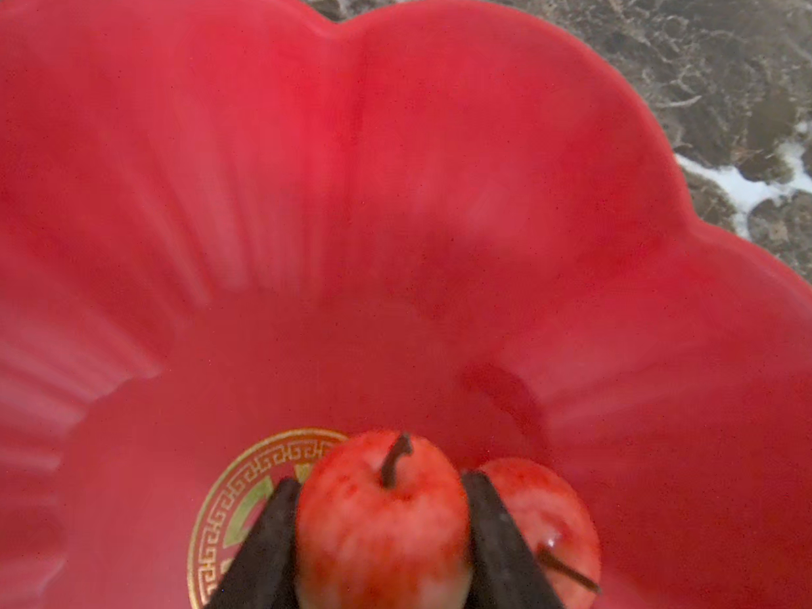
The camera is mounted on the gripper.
Is the pink-red fruit at pixel (380, 541) inside 1cm of the manipulator's finger tips? Answer yes or no.
Answer:
no
